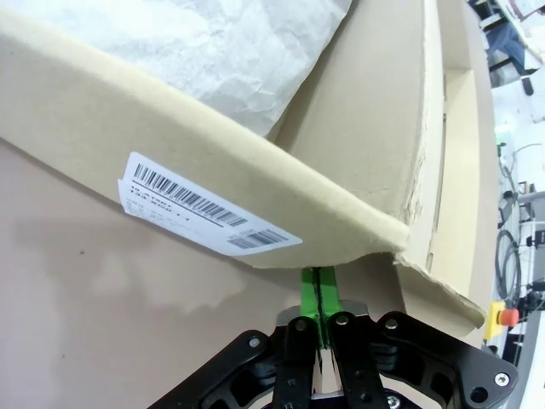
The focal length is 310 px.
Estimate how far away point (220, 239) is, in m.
0.103
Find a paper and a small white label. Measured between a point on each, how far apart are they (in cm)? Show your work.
Paper: at (241, 55), depth ≈ 11.0 cm
Small white label: at (156, 195), depth ≈ 8.5 cm
Difference in the image plane ≈ 6.0 cm
Depth difference = 11.0 − 8.5 = 2.5 cm
Total distance = √(difference in the image plane² + depth difference²) = √(6.0² + 2.5²) = 6.5 cm
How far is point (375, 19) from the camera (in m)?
0.150
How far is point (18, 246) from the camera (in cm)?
11.7
